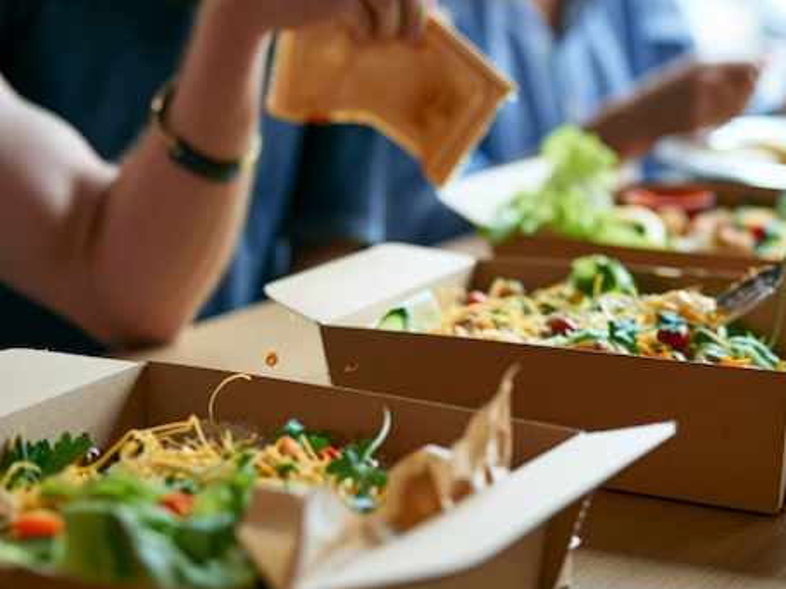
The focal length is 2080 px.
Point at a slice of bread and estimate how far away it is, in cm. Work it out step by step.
Location: (392, 90)
Edges: (273, 66), (497, 109)
Size in pixels = √((497 − 273)² + (109 − 66)²) = 228 px
Physical size ≈ 11.1 cm
Distance from the camera = focal length × physical size / size in pixels = 2080 × 11.1 / 228 = 101.3 cm
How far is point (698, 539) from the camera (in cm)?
72.0
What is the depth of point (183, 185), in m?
0.988
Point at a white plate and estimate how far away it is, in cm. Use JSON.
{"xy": [754, 152], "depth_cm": 126.5}
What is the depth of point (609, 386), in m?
0.752
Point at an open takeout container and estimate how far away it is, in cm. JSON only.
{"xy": [607, 388], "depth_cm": 75.2}
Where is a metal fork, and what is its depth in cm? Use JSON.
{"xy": [778, 271], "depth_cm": 86.3}
